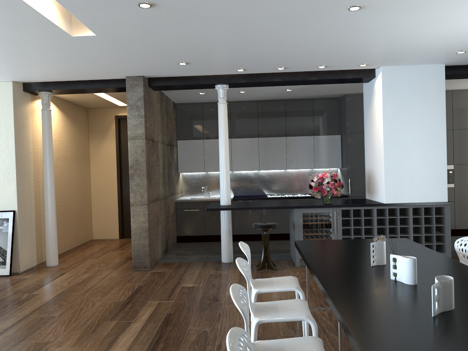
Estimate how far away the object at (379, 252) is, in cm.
325.5
